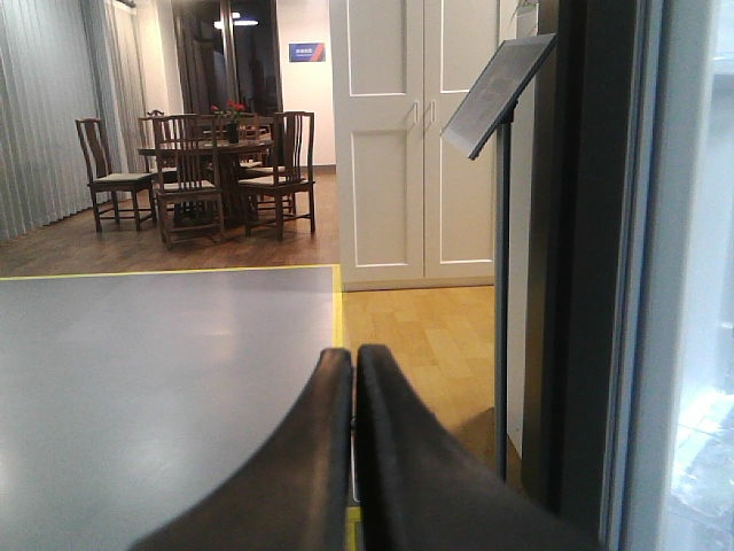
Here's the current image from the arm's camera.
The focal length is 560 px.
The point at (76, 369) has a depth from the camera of two hundred fifty-one centimetres.
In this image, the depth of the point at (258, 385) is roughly two hundred twenty-seven centimetres.
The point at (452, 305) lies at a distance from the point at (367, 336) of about sixty-one centimetres.
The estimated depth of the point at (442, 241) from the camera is three hundred thirty-five centimetres.
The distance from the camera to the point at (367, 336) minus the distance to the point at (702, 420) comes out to two hundred thirteen centimetres.
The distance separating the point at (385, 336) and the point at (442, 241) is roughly eighty-seven centimetres.
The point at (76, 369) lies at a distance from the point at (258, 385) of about eighty-seven centimetres.
